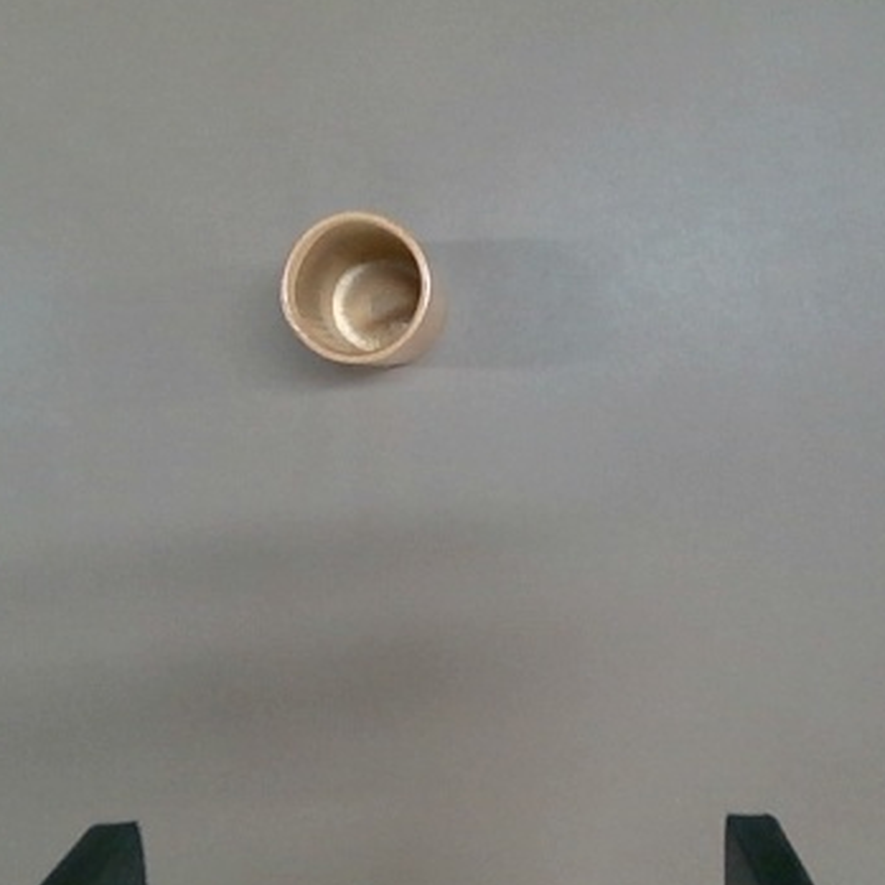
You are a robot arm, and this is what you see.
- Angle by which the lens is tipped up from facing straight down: 7 degrees
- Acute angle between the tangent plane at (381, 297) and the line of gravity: 75 degrees
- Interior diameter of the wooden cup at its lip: 73 mm
